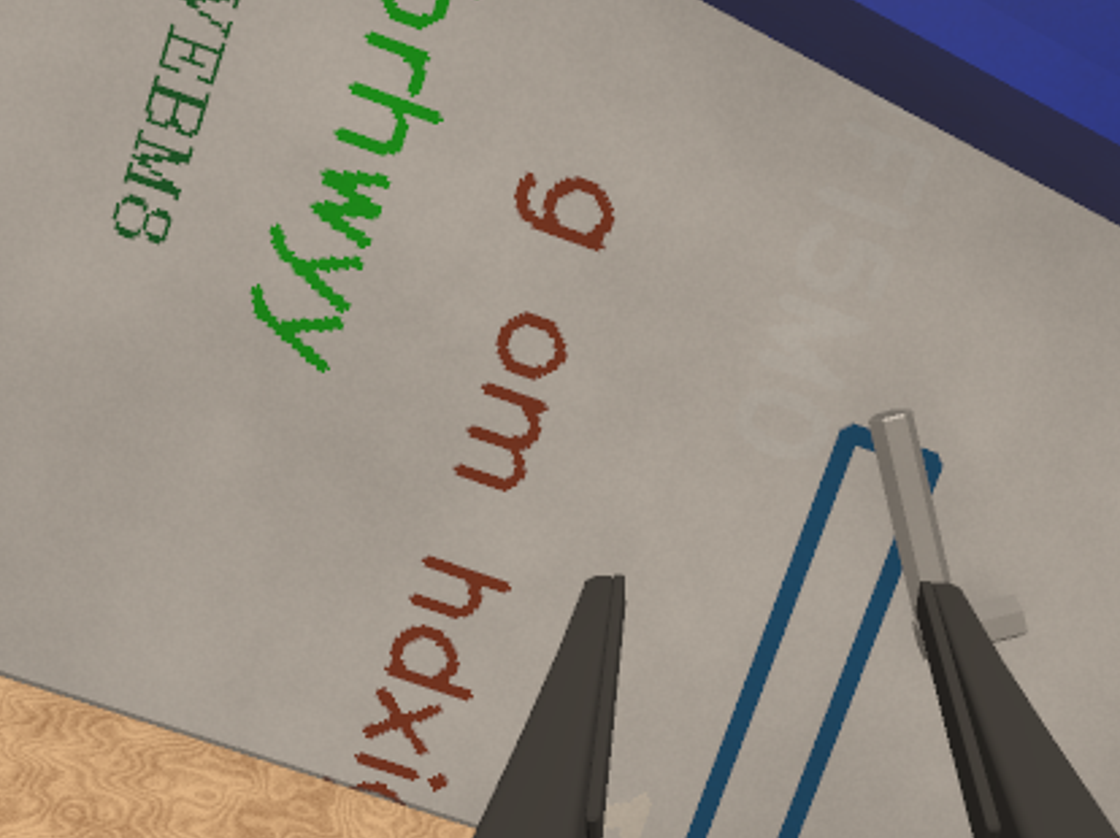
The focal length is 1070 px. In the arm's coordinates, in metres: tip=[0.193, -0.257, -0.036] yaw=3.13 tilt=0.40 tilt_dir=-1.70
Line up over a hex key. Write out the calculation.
Hex key: pixel (923, 523)
Where the gripper would land: (749, 537)
Error right in the picture ~ 0.026 m
Error up in the picture ~ 0.004 m
Picture right, in the arm's axes = (cos(yaw), sin(yaw)) = (cos(3.13), sin(3.13)) = (-1.000, 0.012)
Picture up, in the arm's axes = (-sin(yaw), cos(yaw)) = (-0.012, -1.000)
Move = error right * picture right + error up * picture up = 0.026 * (-1.000, 0.012) + 0.004 * (-0.012, -1.000) = (-0.026, -0.004) m
New position = tip + move = (0.193, -0.257) + (-0.026, -0.004) = (0.167, -0.261) m
Distance to move = sqrt((-0.026)**2 + (-0.004)**2) = 0.026 m
Lined up to begin with (within 0.02 m)? 0.026 >= 0.02, so no
